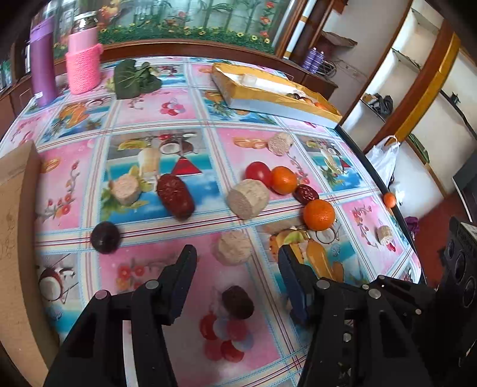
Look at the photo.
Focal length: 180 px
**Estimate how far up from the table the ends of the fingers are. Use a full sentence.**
The fingertips are 0.026 m off the table.

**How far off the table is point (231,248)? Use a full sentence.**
Relative to the table, the height of point (231,248) is 0.020 m.

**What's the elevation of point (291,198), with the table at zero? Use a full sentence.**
Measured up from the table, point (291,198) is at 0.000 m.

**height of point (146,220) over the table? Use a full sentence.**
Point (146,220) is 0.000 m above the table.

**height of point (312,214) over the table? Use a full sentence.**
Point (312,214) is 0.020 m above the table.

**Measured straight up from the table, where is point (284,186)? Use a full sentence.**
Measured up from the table, point (284,186) is at 0.017 m.

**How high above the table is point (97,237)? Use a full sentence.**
Relative to the table, the height of point (97,237) is 0.018 m.

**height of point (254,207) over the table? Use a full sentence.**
Relative to the table, the height of point (254,207) is 0.023 m.

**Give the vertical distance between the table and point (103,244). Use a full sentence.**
Relative to the table, the height of point (103,244) is 0.015 m.

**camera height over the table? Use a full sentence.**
The camera is 0.148 m above the table.

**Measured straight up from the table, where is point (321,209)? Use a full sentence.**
Relative to the table, the height of point (321,209) is 0.027 m.

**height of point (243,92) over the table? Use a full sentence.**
Relative to the table, the height of point (243,92) is 0.040 m.

